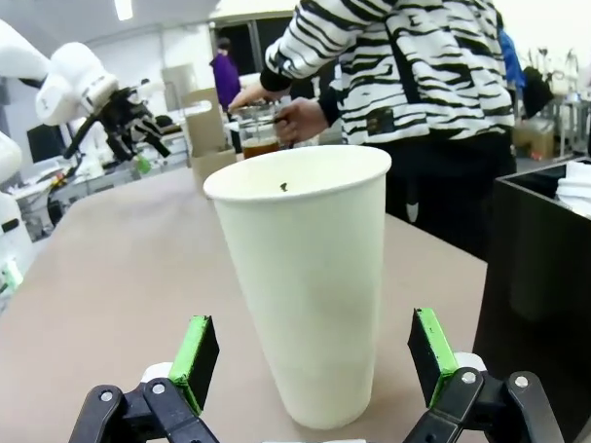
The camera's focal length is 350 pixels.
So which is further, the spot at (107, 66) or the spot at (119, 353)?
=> spot at (107, 66)
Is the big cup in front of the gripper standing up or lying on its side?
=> It is standing upright on the table.
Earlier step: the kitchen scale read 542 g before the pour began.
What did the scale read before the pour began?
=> 542 g
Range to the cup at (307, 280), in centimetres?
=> 14.6
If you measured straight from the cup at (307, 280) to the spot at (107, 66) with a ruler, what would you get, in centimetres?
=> 668.4
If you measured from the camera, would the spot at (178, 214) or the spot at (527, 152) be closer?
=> spot at (178, 214)
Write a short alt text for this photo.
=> Robot gripper facing a white cup
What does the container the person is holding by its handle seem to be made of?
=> Clear glass or plastic
